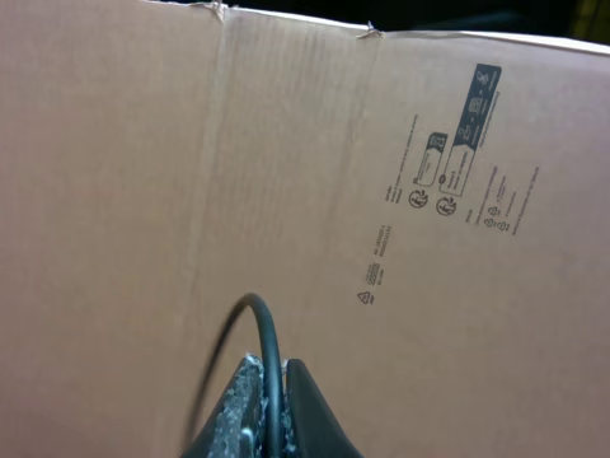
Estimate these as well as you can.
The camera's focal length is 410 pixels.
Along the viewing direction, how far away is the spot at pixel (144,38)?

About 0.414m.

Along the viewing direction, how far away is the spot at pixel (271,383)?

About 0.082m.

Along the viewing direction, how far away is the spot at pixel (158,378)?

About 0.471m.

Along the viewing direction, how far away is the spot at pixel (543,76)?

About 0.319m.

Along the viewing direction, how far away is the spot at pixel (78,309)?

About 0.490m.

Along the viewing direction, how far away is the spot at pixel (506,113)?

About 0.330m.

